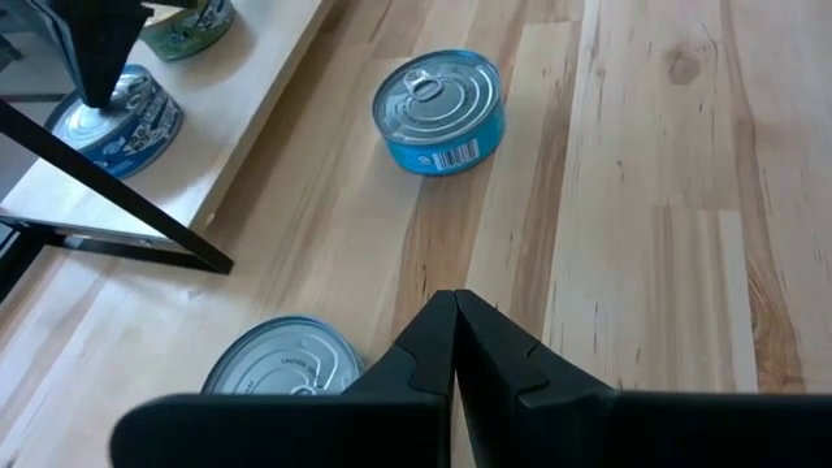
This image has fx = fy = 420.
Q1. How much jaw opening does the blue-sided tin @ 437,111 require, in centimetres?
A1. 8.0cm

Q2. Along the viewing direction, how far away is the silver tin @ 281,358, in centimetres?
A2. 20.5cm

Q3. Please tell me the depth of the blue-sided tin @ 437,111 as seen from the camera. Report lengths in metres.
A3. 0.262m

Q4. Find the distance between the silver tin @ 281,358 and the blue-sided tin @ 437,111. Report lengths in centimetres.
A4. 16.8cm

